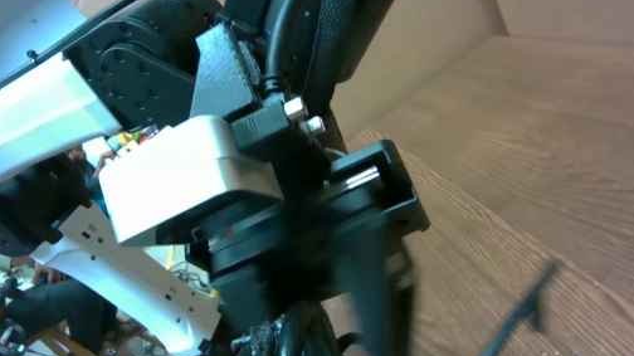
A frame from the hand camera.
### The spot at x=531, y=224 is less than 40 inches from camera, true?
Yes.

### Say the depth of the spot at x=165, y=205. No need to be exact. Say it as you would aloud.
Five inches.

### Find the depth of the spot at x=622, y=237. No need to be exact. Say it as you would aloud.
Eighteen inches.

### The spot at x=589, y=98 is how far from the camera? No need to be exact. Say it as you would aloud.
Twenty-six inches.

### Depth estimate for the spot at x=172, y=57, please. No need to be exact. Say it as you would aloud.
Eight inches.

### depth of the spot at x=152, y=89
No need to be exact. Say it as you would aloud.
Eight inches.

